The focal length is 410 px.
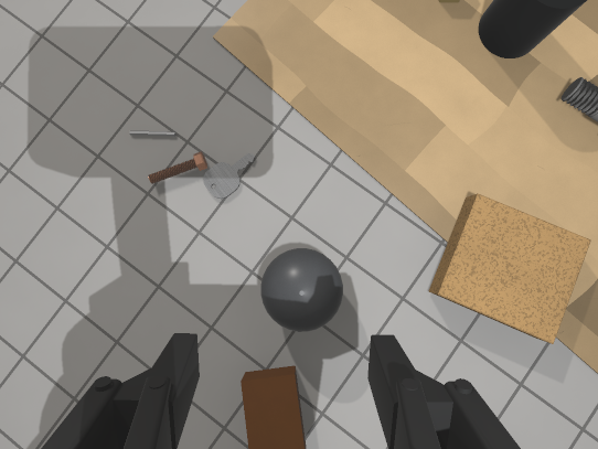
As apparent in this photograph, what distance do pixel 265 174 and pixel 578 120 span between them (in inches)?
9.67

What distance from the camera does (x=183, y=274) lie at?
1.039 ft

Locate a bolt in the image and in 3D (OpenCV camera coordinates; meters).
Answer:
(180, 168), at (-0.092, -0.043, 0.313)

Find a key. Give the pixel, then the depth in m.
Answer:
[225,177], 0.318 m

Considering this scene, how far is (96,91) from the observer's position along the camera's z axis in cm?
32.8

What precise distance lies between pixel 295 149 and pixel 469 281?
160 mm

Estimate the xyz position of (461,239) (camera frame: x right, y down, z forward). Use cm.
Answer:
(11.3, 1.1, 29.1)

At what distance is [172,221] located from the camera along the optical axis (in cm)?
32.0

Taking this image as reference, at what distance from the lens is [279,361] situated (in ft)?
1.02

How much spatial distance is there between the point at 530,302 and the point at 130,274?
0.29 m

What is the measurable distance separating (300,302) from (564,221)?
0.21 m

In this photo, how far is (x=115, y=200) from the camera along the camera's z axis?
321mm

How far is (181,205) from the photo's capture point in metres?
0.32

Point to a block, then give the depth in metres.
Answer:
(274, 421), 0.287 metres

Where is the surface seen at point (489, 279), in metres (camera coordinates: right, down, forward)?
(0.131, 0.038, 0.289)

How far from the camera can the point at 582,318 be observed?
310mm

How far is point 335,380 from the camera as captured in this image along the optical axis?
1.018 ft

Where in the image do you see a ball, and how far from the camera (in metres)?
[301, 289], 0.259 metres

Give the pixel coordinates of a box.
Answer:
[510, 267]
